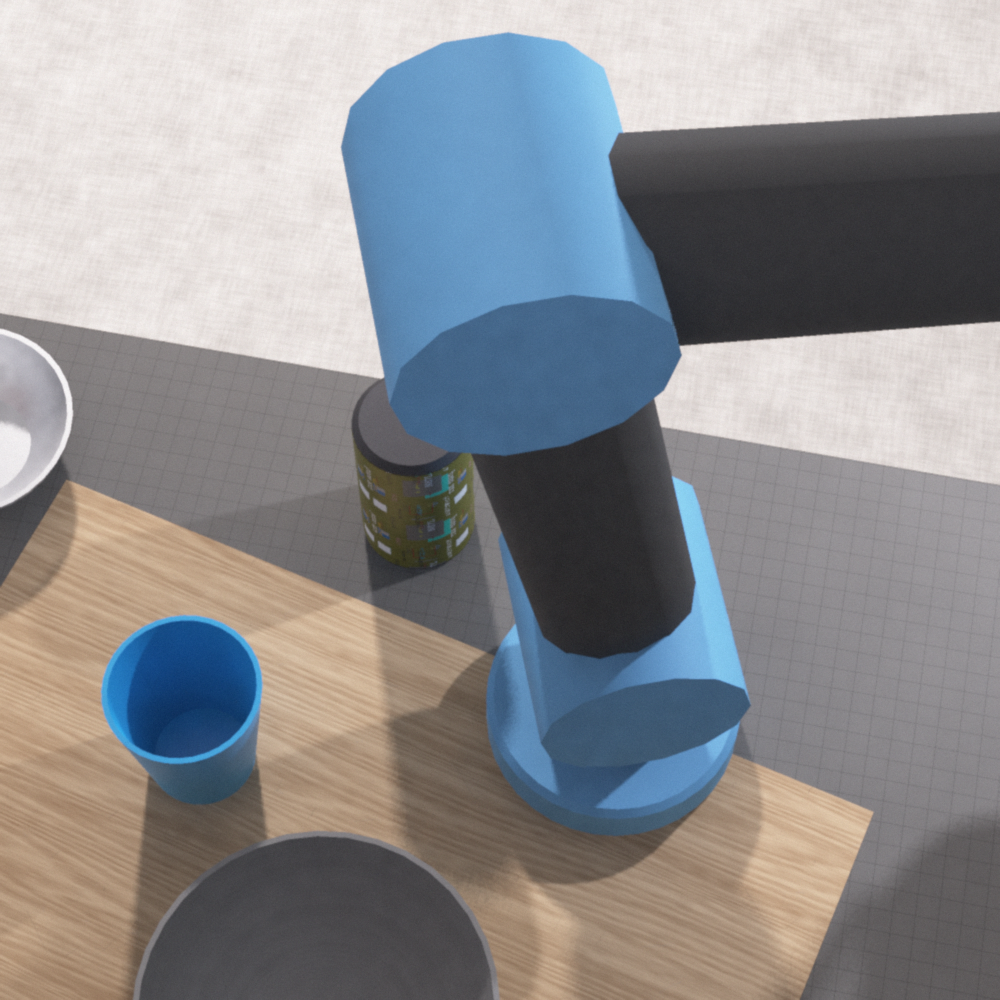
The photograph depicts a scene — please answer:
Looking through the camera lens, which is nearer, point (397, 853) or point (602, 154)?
point (602, 154)

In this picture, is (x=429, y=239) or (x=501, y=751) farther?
(x=501, y=751)

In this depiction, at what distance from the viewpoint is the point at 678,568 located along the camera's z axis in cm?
107.1

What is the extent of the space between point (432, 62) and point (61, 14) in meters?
1.98

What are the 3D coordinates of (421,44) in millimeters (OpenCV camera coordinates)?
(-92, -537, 2676)

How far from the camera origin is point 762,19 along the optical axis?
2693 mm

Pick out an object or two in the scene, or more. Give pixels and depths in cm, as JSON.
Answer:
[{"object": "cup", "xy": [187, 705], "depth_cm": 127.8}]

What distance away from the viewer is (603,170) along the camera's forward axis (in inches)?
32.20

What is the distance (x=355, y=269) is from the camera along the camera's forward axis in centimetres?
252.8

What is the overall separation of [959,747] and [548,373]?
0.55 meters

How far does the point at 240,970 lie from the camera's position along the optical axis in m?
1.21

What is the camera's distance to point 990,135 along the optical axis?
0.86 metres

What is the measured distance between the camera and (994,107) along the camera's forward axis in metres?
2.63

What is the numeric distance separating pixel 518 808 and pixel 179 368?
353 millimetres

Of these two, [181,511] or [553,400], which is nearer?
[553,400]

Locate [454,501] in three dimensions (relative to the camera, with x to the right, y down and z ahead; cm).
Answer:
(-2.5, 0.1, 127.0)

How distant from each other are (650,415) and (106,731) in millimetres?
466

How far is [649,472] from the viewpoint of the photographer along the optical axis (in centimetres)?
97.4
